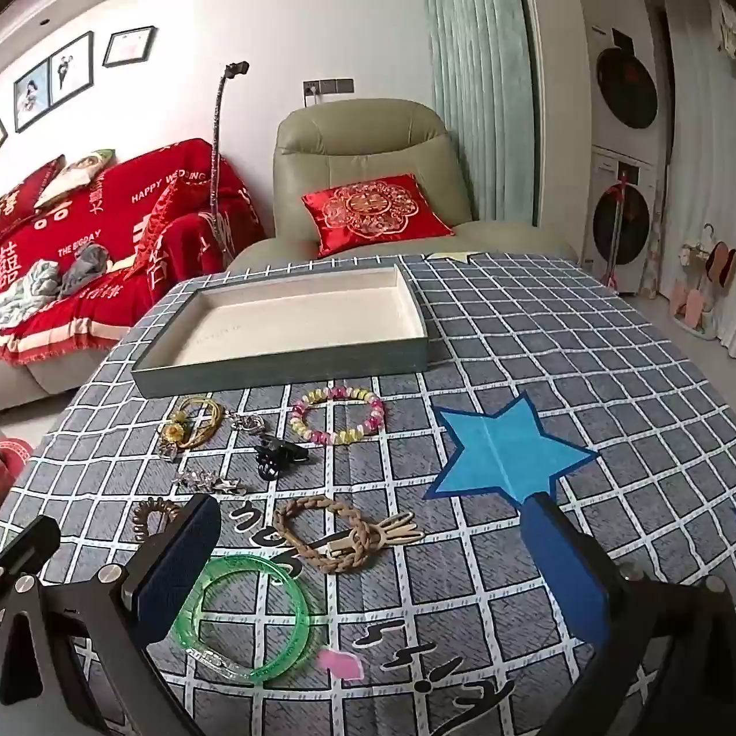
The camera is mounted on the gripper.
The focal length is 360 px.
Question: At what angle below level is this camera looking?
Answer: Around 34°

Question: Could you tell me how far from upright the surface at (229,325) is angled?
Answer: Around 90°

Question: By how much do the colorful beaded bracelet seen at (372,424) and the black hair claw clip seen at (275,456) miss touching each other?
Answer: Around 0.015 m

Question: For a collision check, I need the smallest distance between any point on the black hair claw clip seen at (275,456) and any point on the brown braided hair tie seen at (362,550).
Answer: Around 0.029 m

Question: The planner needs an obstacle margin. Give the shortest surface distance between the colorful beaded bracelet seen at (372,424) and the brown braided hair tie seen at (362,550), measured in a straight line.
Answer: Around 0.046 m

